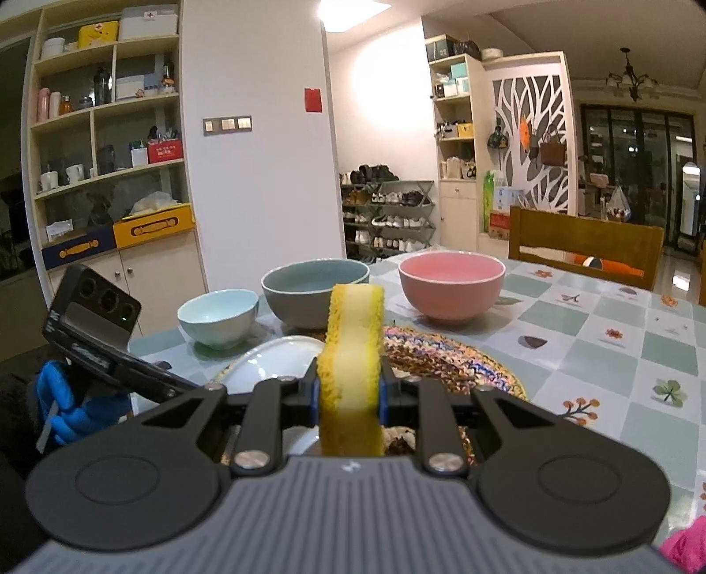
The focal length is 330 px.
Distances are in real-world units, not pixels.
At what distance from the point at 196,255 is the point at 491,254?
2.19 metres

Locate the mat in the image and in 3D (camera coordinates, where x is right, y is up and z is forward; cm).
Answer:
(441,353), at (11.3, -7.9, 37.7)

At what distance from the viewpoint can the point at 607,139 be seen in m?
3.44

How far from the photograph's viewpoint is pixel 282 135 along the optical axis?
1603 mm

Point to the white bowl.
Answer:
(278, 362)

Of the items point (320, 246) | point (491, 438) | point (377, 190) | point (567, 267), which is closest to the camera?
point (491, 438)

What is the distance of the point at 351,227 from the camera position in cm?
348.8

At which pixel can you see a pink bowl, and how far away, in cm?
[452,285], 39.8 cm

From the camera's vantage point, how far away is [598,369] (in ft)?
0.98

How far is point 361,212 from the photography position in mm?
3404

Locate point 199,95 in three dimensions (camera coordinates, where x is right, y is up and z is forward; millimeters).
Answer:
(-717, 936, 1288)

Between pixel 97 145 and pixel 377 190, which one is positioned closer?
pixel 97 145

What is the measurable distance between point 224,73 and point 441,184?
2028mm

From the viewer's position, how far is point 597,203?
287.3cm

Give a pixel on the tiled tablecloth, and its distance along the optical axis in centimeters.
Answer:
(618, 345), 33.3 centimeters

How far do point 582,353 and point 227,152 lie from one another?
63.49 inches

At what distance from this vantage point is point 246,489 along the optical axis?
1.81 inches

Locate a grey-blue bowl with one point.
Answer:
(316, 292)

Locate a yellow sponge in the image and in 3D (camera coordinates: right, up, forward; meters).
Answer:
[353,353], at (0.002, -0.025, 0.122)

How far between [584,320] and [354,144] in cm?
319.3

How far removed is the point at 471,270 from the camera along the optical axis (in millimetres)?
507

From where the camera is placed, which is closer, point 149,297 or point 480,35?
point 149,297

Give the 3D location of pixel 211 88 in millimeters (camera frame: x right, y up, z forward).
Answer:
(-668, 979, 1312)
